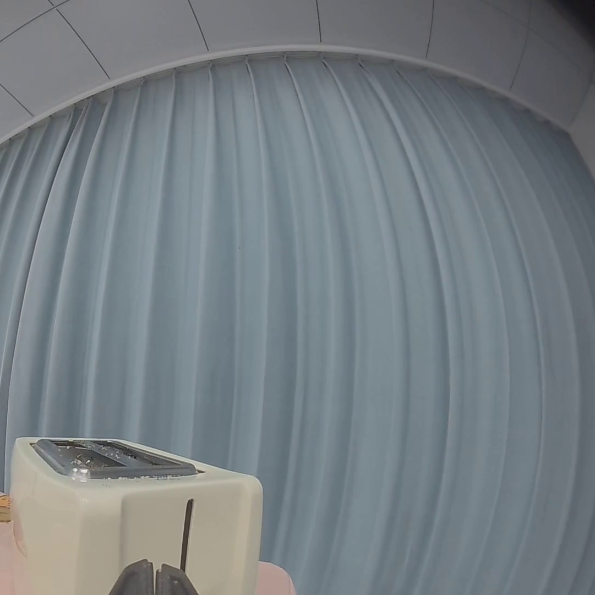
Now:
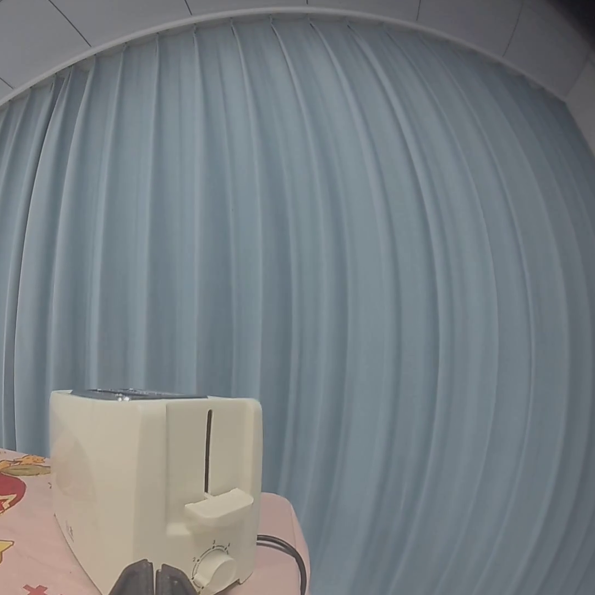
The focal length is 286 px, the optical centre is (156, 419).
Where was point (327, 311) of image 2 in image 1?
[334, 357]
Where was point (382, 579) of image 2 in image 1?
out of view
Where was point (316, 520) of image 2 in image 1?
[315, 577]
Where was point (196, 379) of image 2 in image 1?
[193, 425]
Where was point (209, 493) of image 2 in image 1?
out of view
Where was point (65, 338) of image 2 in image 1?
[62, 371]
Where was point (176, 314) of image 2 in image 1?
[177, 354]
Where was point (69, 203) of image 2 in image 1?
[76, 234]
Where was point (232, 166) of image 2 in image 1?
[241, 204]
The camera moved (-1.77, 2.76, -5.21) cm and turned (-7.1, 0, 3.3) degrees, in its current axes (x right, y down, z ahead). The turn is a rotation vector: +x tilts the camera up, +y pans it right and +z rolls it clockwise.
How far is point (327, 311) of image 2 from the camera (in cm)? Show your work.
Match in image 1: (334, 357)
Lens distortion: too large to triangulate
Estimated depth ~ 77.7 cm
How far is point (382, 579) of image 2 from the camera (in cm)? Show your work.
Match in image 1: out of view, so can't triangulate
Estimated depth ~ 80.5 cm
